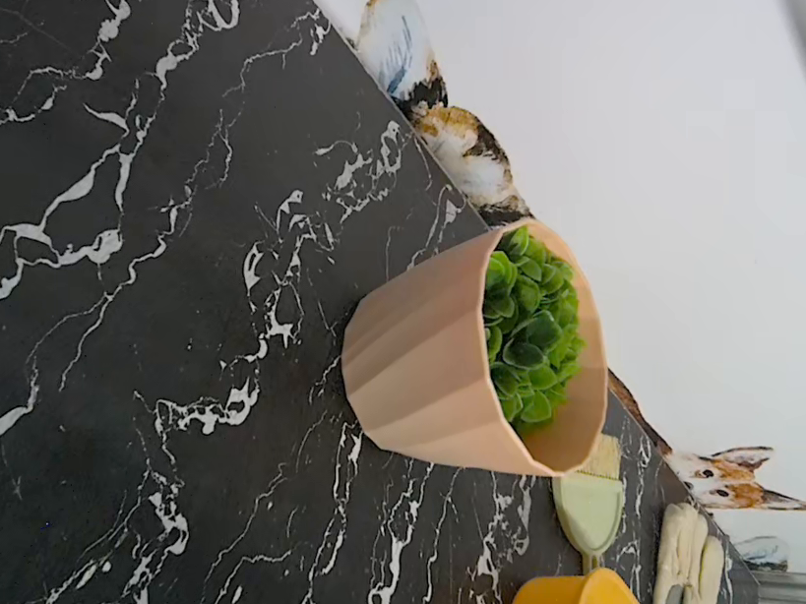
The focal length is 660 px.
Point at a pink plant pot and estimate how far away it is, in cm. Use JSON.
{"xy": [419, 386], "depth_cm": 36.0}
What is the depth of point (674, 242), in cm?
56.3
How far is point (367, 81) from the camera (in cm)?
49.2
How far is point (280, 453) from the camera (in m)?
0.377
